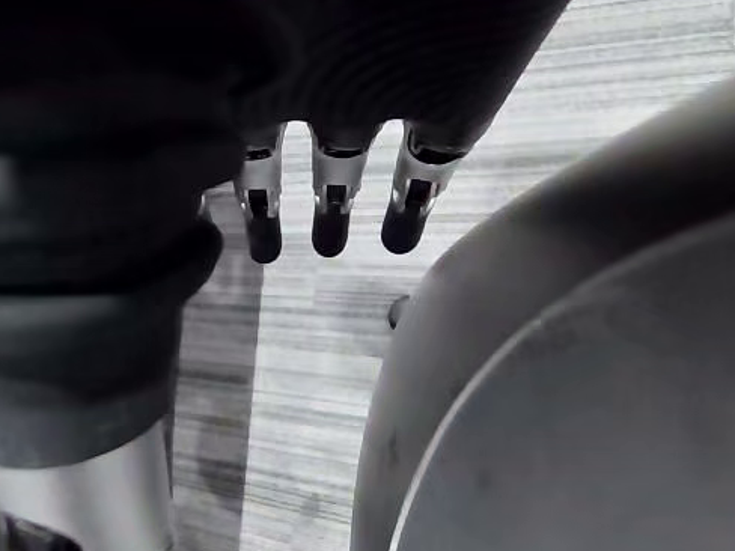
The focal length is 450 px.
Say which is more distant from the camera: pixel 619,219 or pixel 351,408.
It would be pixel 351,408.
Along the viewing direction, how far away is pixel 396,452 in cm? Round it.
About 8 cm from the camera.
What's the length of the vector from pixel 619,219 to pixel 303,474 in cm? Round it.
Around 66 cm, point to point.
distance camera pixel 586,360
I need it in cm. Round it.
The depth is 8 cm.
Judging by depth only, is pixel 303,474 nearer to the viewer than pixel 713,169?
no
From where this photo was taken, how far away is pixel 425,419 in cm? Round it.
8 cm, roughly.
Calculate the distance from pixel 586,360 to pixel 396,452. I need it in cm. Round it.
Best guess: 4 cm.
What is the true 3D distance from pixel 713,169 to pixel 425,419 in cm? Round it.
Roughly 6 cm in a straight line.
